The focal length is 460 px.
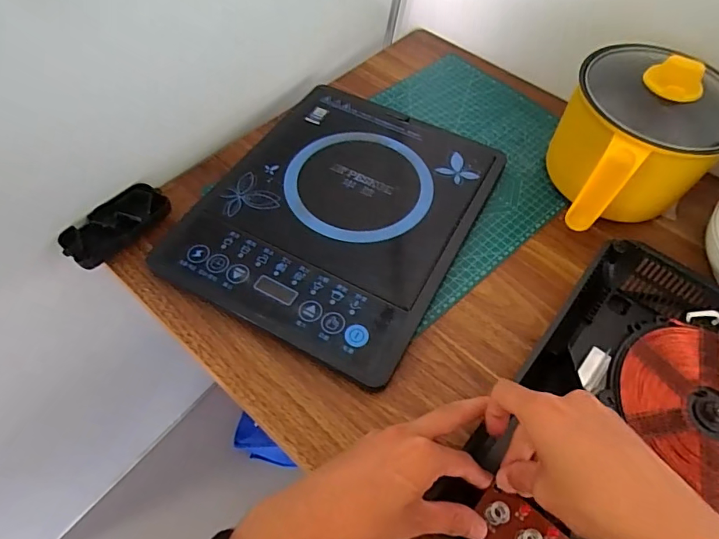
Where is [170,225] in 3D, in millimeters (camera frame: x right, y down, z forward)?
(-200, -46, 492)

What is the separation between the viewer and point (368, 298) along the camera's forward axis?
0.454 metres

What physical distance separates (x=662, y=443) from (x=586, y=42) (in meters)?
0.562

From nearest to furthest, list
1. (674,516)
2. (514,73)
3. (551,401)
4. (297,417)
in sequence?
(674,516)
(551,401)
(297,417)
(514,73)

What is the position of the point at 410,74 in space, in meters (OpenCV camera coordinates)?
(0.076, -0.291, 0.692)

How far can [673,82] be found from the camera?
455 millimetres

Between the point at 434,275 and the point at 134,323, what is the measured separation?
604mm

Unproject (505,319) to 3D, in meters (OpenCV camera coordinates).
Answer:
(0.147, 0.051, 0.468)

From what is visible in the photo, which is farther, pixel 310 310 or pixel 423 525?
pixel 310 310

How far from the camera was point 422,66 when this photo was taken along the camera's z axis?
2.310ft

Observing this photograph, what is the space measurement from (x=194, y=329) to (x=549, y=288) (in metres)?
0.364

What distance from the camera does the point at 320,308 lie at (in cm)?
44.4

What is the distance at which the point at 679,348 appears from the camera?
0.394m

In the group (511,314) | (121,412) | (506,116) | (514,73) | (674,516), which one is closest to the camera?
(674,516)

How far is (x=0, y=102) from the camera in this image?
0.386m

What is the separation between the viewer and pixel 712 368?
0.393 metres

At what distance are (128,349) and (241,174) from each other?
48.8cm

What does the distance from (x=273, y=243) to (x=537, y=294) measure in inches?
11.06

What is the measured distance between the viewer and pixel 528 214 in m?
0.544

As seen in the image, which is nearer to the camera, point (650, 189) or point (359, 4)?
point (650, 189)

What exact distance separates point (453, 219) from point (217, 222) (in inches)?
10.10

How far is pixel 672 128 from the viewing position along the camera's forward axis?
0.500 m

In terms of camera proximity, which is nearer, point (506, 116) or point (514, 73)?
point (506, 116)
